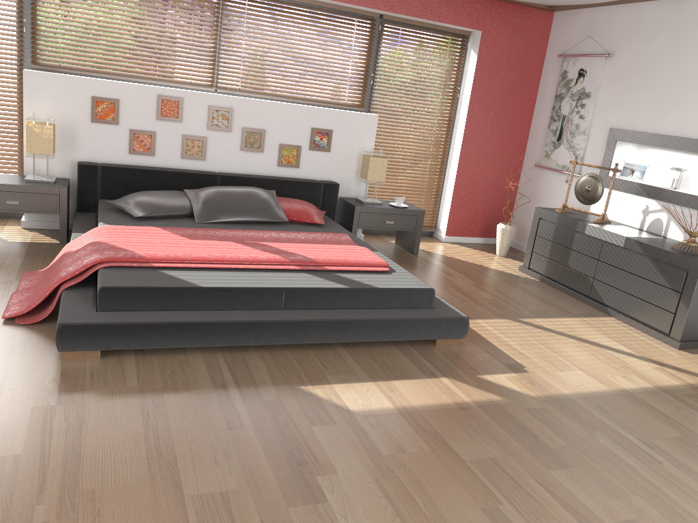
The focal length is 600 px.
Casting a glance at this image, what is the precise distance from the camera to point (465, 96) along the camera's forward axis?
6.05m

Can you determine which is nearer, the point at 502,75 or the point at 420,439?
the point at 420,439

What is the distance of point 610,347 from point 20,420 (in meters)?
3.35

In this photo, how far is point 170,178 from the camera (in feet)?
16.0

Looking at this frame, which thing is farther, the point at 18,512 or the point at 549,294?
the point at 549,294

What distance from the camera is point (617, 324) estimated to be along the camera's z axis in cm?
440

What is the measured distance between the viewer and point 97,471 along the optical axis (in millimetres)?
2044

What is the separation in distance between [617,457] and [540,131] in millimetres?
4283

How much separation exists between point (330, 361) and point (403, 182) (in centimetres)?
339

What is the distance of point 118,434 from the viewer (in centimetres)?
227

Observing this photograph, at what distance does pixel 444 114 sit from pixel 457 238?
1283 millimetres

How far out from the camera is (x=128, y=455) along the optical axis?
2154 millimetres

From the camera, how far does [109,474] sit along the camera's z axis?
80.2 inches

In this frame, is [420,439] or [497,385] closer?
[420,439]

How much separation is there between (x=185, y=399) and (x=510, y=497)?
4.48ft

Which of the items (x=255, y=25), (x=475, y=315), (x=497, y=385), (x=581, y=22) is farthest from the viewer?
(x=581, y=22)

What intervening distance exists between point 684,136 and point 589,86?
1.17 m

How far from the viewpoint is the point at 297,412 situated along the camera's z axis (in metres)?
2.60

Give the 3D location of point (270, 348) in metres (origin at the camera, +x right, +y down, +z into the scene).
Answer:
(-0.42, 0.46, 3.19)

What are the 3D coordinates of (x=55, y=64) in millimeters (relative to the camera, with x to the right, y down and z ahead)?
(-2310, -1553, 4758)

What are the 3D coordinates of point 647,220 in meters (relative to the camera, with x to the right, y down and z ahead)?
(2.46, -0.33, 4.97)

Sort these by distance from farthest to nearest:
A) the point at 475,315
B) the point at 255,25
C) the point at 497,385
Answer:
1. the point at 255,25
2. the point at 475,315
3. the point at 497,385

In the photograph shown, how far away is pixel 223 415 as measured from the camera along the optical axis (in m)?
2.50
